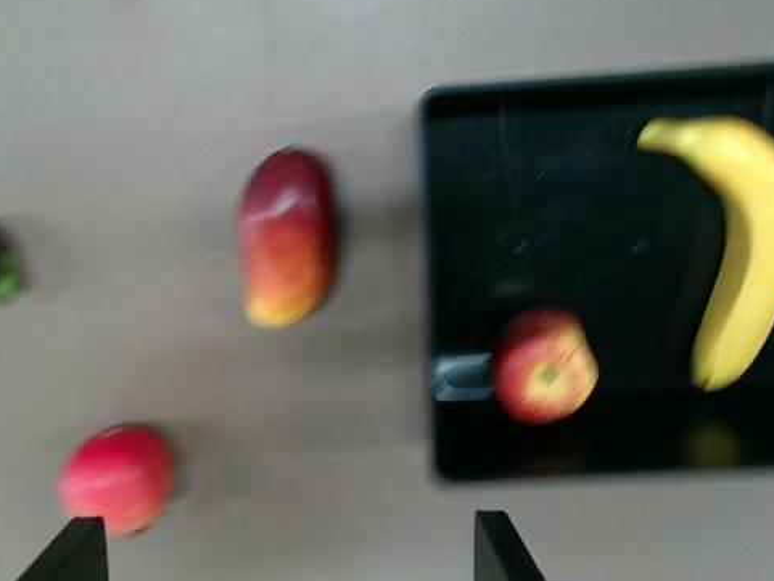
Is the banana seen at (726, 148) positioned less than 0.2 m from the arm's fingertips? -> nope
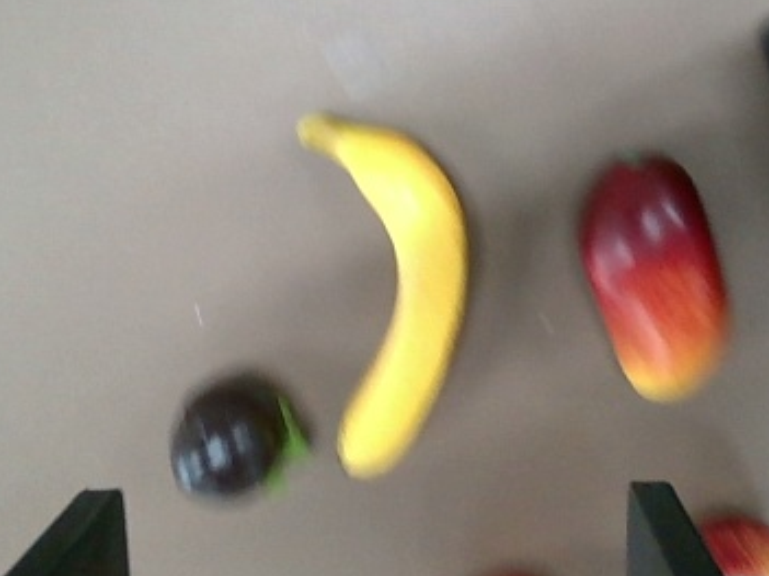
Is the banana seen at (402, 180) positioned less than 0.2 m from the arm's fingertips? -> nope
